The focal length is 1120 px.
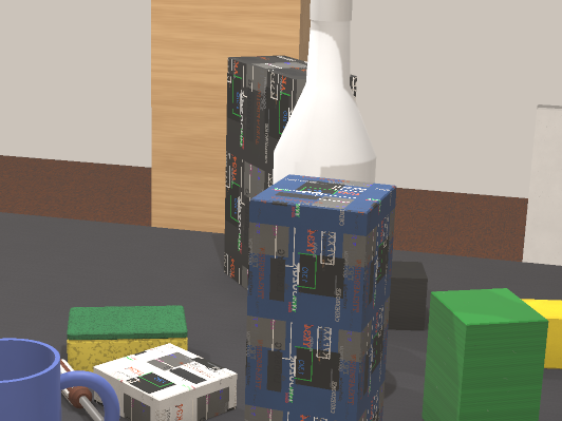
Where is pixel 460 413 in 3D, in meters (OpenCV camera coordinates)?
(0.121, 0.137, 0.753)

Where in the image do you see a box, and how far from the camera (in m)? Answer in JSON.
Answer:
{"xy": [316, 351], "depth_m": 0.636}

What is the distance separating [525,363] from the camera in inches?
29.72

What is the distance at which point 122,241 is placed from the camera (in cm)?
124.2

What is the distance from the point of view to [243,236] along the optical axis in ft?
3.574

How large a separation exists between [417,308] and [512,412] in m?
0.241

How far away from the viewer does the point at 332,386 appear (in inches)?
25.11

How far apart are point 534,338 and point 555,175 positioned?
2.078 metres

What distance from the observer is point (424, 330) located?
100.0 cm

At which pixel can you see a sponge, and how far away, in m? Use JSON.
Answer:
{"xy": [120, 332], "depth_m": 0.874}

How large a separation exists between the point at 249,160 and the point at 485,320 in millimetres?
375

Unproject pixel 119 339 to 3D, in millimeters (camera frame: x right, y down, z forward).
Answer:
(-127, 102, 876)

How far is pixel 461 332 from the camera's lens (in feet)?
2.449

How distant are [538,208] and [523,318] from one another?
2.093 metres

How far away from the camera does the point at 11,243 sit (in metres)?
1.221

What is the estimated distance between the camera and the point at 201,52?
2.023 m
